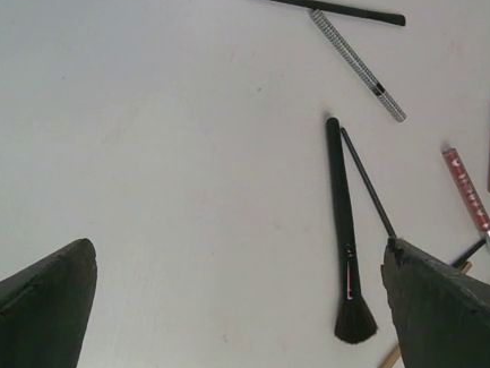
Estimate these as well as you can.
**Within the frame, could more equal-width items be lined up side by side to the left of the red lip tube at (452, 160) than to its right?**
yes

**If the red lip tube slid straight away from the gripper, which way would it move across this image, left or right?**
right

